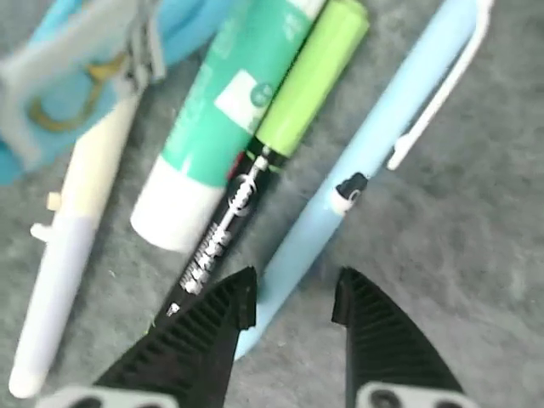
> Roughly how much farther back than the light blue pen at (382, 144) is the spot at (245, 354)?
31 mm
> Does the spot at (437, 305) appear closer to the camera than the marker at (298, 110) in this picture? True or false?
False
> Estimate the distance between the camera and the spot at (106, 147).
105 mm
> Estimate depth: the spot at (422, 184).
112 mm
> Checking: how far is the spot at (426, 223) from my camera right now?
116 mm
> closest to cam between the spot at (338, 308) and the spot at (8, 320)?
The spot at (338, 308)
> Give an estimate of the distance between the spot at (8, 320) and the light blue pen at (382, 144).
139 mm
> Estimate the real-world distance between the spot at (106, 147) and the marker at (298, 110).
53 mm
